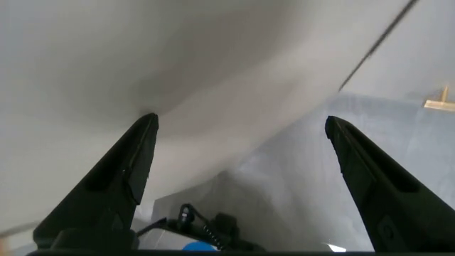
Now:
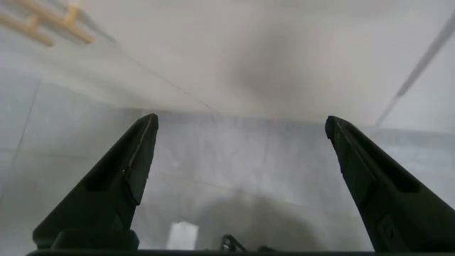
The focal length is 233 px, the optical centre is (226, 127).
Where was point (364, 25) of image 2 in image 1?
out of view
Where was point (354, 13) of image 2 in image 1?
out of view
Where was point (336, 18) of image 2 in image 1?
out of view
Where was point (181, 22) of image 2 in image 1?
out of view
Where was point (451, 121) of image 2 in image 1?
[406, 88]
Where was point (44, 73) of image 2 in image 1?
out of view
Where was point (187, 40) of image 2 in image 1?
out of view
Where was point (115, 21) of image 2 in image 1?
out of view
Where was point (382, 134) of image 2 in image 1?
[343, 100]
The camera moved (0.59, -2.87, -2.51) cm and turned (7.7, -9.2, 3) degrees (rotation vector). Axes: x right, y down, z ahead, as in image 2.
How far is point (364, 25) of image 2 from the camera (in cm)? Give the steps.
Match in image 1: out of view, so can't triangulate
Depth: about 21.8 cm
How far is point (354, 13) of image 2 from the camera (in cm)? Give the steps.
Match in image 1: out of view, so can't triangulate
Depth: about 20.6 cm
